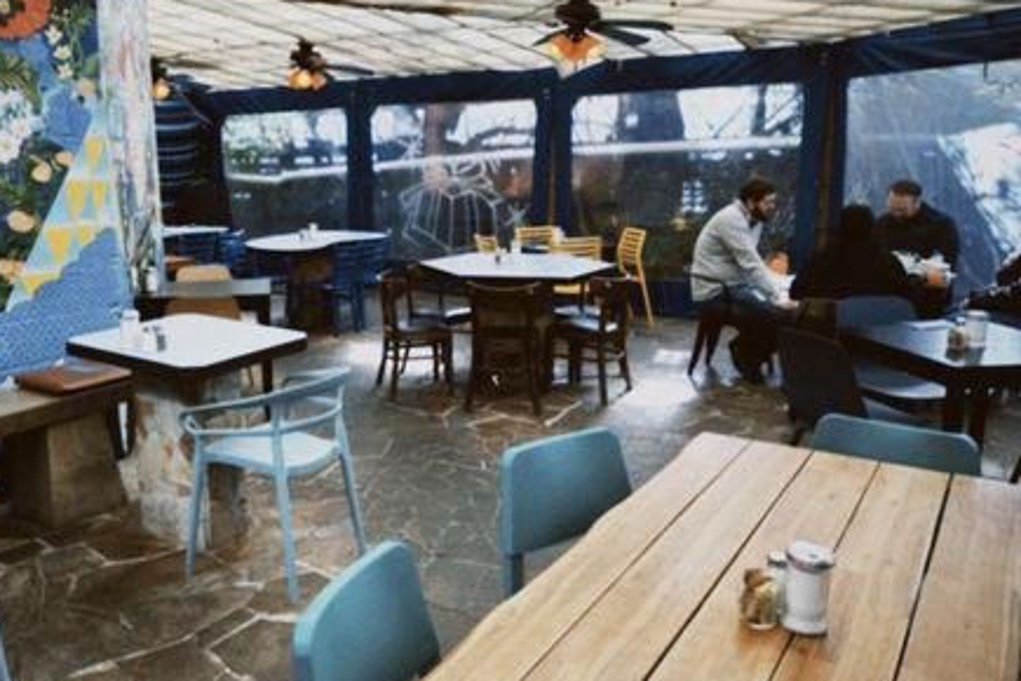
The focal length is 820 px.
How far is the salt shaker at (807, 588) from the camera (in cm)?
157.8
